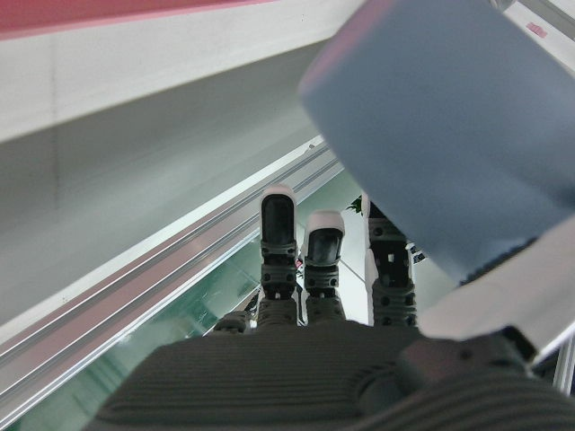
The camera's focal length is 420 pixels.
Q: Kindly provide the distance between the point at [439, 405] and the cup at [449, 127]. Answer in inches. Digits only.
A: 2.4
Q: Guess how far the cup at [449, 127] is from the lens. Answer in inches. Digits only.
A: 3.7
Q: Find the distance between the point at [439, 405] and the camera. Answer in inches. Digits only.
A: 2.4
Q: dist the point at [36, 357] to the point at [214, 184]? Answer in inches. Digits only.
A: 20.0
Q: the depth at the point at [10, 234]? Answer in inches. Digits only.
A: 17.4
